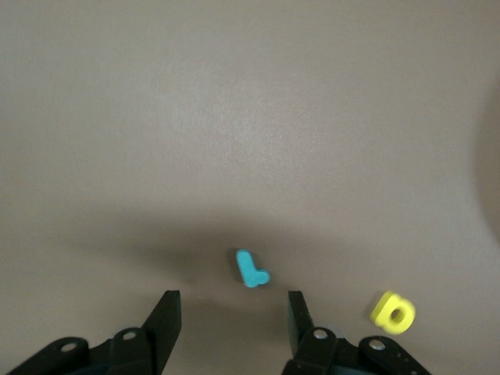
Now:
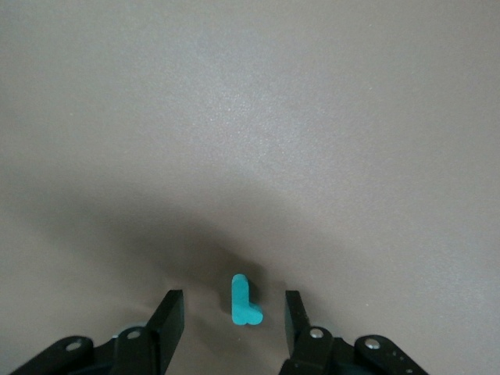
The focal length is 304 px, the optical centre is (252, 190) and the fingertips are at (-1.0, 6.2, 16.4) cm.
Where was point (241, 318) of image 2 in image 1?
[252, 281]
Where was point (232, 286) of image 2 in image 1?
[238, 258]
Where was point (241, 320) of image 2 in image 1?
[252, 283]
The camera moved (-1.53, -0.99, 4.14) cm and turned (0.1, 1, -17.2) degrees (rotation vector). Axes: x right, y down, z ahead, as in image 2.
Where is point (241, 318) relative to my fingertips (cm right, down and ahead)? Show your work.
Same point in image 1: (252, 281)
Lens distortion: small
Without the rotation = (252, 281) rotated by (-0.1, -1, 17.2) degrees = (220, 277)
Disparity in y = 277 - 318 = -41 px
Pixels from centre = 277 - 190 = 87 px
Depth = (focal length * move down - pixels from centre * move ahead) / disparity = (304 * (-0.99) - 87 * 4.14) / (-41) = (-300.96 - 360.18) / (-41) = -661.14 / (-41) = 16.1 cm
Right of the camera = (x - centre x) * depth / focal length = (241 - 252) * 16.1 / 304 = -0.6 cm
Down from the camera = (y - centre y) * depth / focal length = (318 - 190) * 16.1 / 304 = 6.8 cm
Offset = (right, down, depth) - fingertips = (-0.6, 6.8, 16.1) - (-1.0, 6.2, 16.4) = (0.4, 0.6, -0.3) cm
Would the fingertips close on that exact spot? yes
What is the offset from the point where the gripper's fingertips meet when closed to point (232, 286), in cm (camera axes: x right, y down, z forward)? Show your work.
Same point in image 1: (238, 258)
Lens distortion: small
Without the rotation = (238, 258) rotated by (-0.1, -1, 17.2) degrees = (213, 251)
Disparity in y = 251 - 286 = -35 px
Pixels from centre = 251 - 190 = 61 px
Depth = (focal length * move down - pixels from centre * move ahead) / disparity = (304 * (-0.99) - 61 * 4.14) / (-35) = (-300.96 - 252.54) / (-35) = -553.5 / (-35) = 15.8 cm
Right of the camera = (x - centre x) * depth / focal length = (232 - 252) * 15.8 / 304 = -1.0 cm
Down from the camera = (y - centre y) * depth / focal length = (286 - 190) * 15.8 / 304 = 5.0 cm
Offset = (right, down, depth) - fingertips = (-1.0, 5.0, 15.8) - (-1.0, 6.2, 16.4) = (0.0, -1.2, -0.6) cm
Would the fingertips close on that exact spot? maybe
